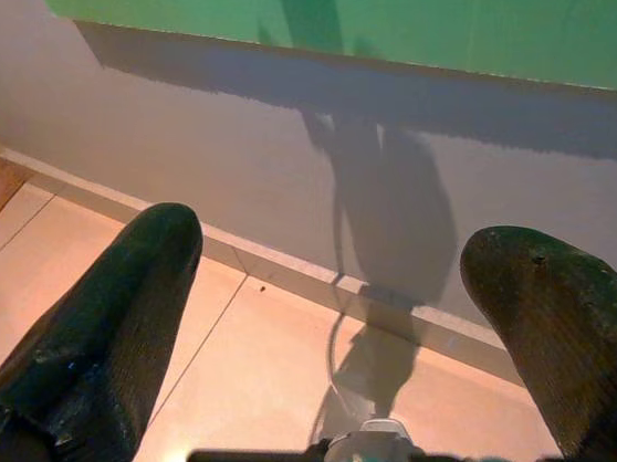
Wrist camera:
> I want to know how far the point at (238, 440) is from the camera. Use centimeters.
66.1 cm
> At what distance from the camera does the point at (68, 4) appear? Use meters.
0.422 m
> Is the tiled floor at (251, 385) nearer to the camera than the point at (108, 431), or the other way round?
the point at (108, 431)
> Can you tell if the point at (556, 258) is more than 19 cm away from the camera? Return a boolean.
false
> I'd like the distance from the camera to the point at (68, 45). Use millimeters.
497 mm
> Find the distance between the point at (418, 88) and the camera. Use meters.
0.311 m
